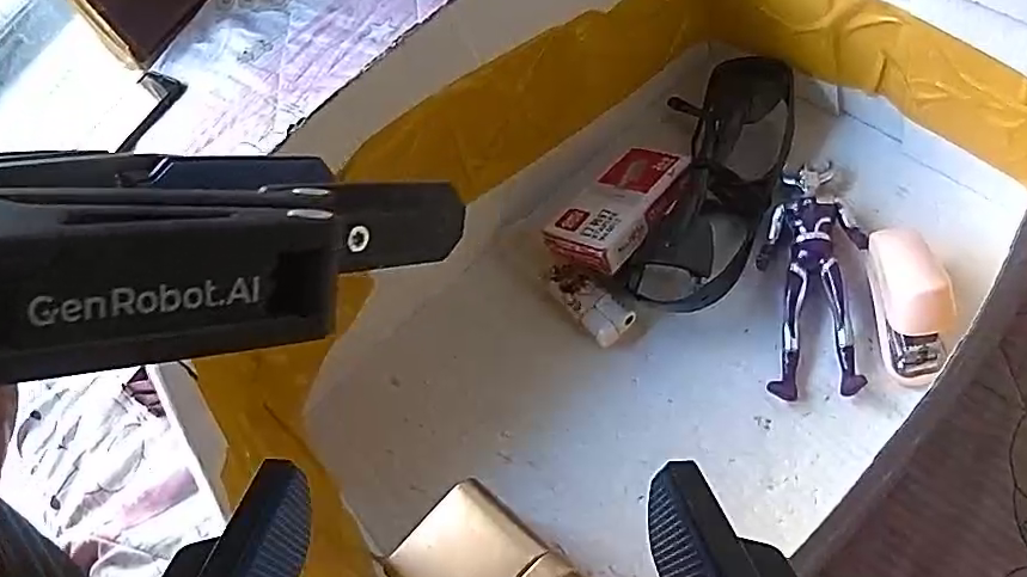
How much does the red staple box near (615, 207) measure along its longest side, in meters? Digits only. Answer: 0.075
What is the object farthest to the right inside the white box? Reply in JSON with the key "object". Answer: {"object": "stapler"}
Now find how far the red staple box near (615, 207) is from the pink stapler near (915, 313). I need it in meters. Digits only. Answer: 0.137
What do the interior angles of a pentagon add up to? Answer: The interior angles of a pentagon add up to 540 degrees.
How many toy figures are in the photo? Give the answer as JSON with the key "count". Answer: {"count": 1}
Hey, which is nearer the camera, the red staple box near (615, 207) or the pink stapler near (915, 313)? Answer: pink stapler
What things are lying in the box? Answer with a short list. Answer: Sunglasses, toy figure, stapler, small red and white box, small white item, gold-coloured object
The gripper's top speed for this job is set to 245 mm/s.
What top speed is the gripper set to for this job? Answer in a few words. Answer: 245 mm/s
